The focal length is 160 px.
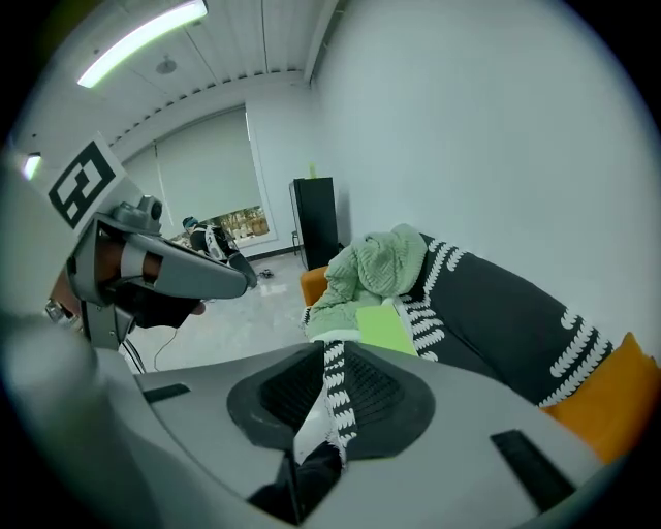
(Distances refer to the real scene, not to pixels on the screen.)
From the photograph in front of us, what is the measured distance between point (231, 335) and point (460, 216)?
171.0 cm

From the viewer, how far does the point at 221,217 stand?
234.8 centimetres

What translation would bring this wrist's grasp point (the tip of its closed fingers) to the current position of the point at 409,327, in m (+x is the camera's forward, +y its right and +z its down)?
(0.460, 0.317, 0.192)

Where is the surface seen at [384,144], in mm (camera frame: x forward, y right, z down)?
(845, 344, -801)

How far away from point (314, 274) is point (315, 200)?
3.353 ft

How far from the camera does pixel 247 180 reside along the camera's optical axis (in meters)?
2.17

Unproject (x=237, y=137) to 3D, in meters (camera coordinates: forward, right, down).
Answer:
(1.855, -1.528, -2.056)

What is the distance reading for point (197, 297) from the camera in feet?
0.31

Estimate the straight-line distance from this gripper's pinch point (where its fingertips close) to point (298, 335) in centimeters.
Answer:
112.6

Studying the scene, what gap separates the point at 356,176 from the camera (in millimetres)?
1353

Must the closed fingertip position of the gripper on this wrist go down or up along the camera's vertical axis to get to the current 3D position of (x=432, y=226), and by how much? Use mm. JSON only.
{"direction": "up", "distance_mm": 248}

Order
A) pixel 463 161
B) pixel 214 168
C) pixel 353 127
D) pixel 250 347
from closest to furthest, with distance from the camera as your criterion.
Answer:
pixel 463 161, pixel 250 347, pixel 353 127, pixel 214 168

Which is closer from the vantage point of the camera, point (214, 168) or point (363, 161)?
point (363, 161)

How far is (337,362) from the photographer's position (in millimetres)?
505

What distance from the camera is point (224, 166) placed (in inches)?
78.94

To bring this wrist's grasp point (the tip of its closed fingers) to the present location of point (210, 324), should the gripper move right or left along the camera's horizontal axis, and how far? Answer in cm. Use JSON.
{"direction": "left", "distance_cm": 120.0}

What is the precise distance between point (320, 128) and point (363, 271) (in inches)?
97.16

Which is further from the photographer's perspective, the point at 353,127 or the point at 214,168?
the point at 214,168

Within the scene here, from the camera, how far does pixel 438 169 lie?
552 millimetres

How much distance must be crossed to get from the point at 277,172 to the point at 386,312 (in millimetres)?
2473

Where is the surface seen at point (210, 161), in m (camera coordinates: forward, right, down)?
(1.916, -2.033, -1.738)

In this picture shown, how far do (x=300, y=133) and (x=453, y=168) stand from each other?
2.37m

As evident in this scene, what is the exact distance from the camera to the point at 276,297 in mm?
1574

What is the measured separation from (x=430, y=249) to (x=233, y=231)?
9.590ft

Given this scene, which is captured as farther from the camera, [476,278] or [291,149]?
[291,149]

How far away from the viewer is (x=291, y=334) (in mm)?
1116

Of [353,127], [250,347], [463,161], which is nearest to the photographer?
[463,161]
